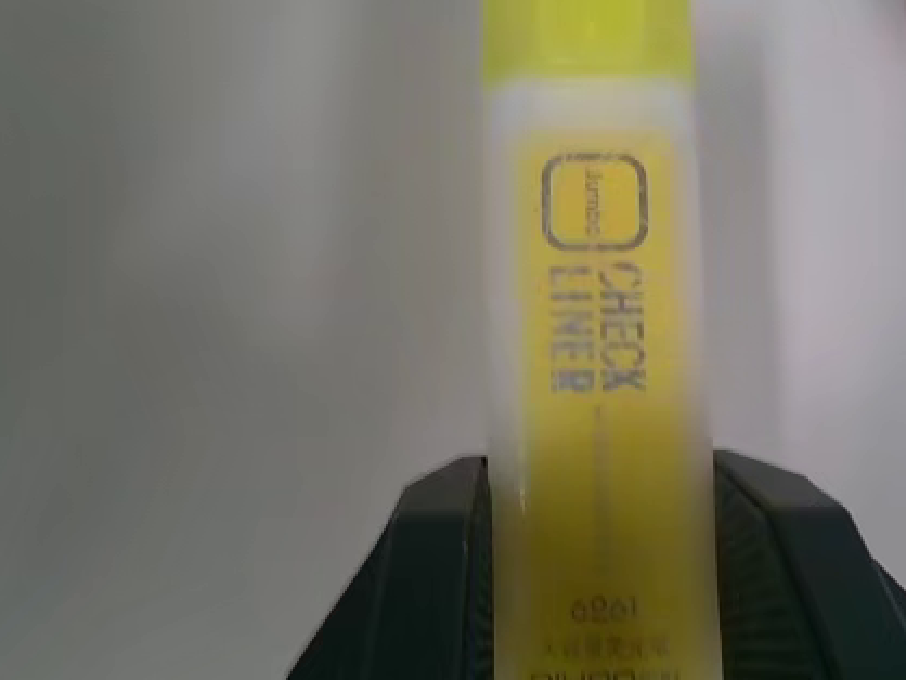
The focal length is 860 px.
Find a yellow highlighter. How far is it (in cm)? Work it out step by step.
Location: (605, 603)
Endpoints: (491, 338), (699, 333)
Size in the image = sqrt((699 - 491)^2 + (338 - 333)^2) = 208 px
True size: about 2.2 cm
Depth = focal length * true size / size in the image = 860 * 2.2 / 208 = 9.1 cm
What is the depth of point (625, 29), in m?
0.091
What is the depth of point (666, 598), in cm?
8.6
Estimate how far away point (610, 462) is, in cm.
8.6
